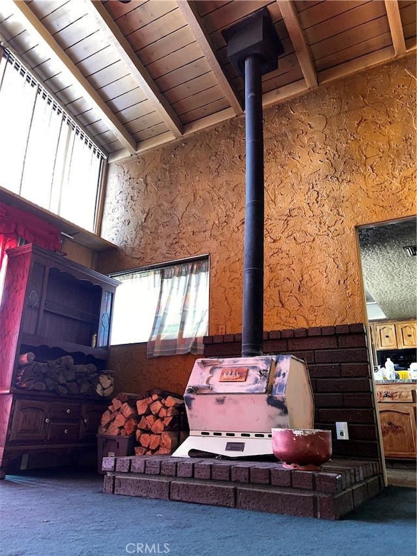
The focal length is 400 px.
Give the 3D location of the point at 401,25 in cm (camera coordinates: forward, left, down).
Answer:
(320, -155, -203)

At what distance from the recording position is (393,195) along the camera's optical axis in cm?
300

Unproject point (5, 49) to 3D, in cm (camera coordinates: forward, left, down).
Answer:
(357, 182, -204)

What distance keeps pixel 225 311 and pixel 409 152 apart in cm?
190

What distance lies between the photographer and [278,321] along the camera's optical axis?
3146 millimetres

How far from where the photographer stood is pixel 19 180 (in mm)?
3555

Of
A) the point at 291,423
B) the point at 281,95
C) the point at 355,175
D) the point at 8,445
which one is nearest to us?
the point at 291,423

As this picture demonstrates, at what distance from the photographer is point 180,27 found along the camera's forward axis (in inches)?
137

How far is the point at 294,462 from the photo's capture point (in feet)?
5.85

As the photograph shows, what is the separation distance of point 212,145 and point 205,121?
12.0 inches

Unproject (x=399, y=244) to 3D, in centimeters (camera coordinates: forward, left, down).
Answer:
(361, -172, -31)

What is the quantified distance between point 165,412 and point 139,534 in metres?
1.55

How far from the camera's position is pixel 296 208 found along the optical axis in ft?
11.1

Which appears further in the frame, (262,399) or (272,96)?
(272,96)

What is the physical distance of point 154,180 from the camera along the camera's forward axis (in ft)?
14.1

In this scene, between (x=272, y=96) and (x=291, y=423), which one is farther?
(x=272, y=96)

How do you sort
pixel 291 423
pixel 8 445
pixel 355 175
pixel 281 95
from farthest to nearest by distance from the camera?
pixel 281 95 → pixel 355 175 → pixel 8 445 → pixel 291 423

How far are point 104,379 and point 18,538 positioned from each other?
2.21 meters

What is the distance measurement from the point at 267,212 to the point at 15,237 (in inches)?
84.8

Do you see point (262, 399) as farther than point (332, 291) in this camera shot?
No

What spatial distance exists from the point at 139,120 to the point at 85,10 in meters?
1.13

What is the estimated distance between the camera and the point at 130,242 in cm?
418

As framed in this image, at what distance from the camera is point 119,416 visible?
3.07m
